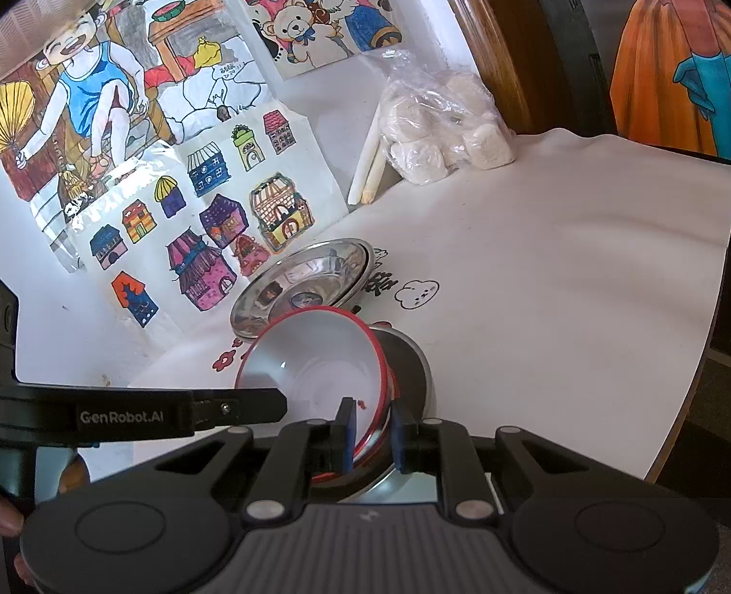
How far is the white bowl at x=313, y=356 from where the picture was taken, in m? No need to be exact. Approx. 0.18 meters.
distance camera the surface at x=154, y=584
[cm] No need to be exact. Approx. 3 centimeters.
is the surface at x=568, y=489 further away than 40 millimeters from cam Yes.
